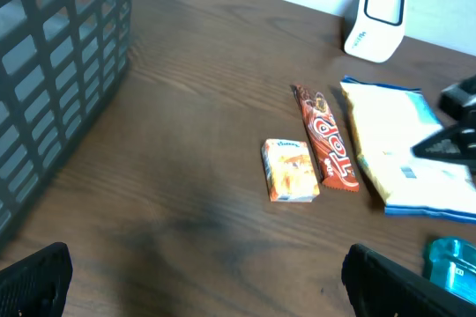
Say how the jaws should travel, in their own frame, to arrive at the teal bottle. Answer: Right 27.2 cm, down 16.0 cm, forward 15.7 cm
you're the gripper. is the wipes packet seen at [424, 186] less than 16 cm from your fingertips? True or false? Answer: False
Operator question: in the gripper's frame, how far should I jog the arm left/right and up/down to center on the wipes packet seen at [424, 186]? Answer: Right 26.9 cm, down 11.0 cm
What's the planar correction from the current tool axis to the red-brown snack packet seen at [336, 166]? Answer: Right 16.3 cm, down 9.3 cm
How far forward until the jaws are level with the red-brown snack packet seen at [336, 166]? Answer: 24.5 cm
